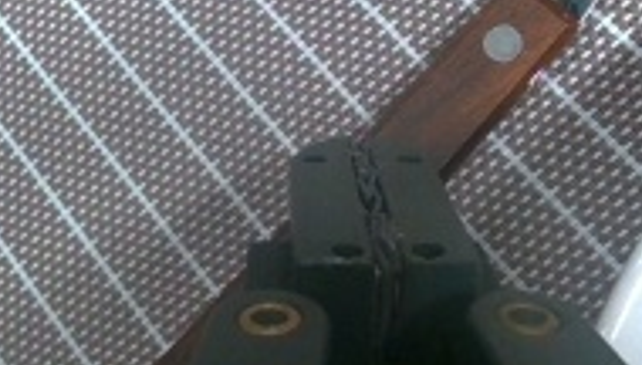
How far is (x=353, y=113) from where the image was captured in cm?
12.2

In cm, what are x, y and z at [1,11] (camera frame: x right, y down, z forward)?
(-6.0, -3.2, 13.4)

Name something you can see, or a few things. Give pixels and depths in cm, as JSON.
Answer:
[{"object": "striped placemat", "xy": [130, 28], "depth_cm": 13.0}, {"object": "fork", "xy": [515, 55], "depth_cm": 11.8}]

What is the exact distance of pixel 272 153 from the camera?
123 millimetres

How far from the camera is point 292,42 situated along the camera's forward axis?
125 millimetres

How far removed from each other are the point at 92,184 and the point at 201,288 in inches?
1.07

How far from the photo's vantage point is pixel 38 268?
12.7 cm

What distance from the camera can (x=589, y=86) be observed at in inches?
4.62

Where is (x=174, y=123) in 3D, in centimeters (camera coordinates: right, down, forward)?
(-2.6, -1.0, 12.6)

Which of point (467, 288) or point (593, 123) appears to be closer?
point (467, 288)

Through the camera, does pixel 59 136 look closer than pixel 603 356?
No

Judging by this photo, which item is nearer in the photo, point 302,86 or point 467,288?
point 467,288

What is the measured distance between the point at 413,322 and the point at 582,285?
4.5cm

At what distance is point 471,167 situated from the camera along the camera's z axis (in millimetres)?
119

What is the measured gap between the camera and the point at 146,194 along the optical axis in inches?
4.95

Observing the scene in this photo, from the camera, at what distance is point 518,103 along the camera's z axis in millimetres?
118

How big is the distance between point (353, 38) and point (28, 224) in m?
0.066
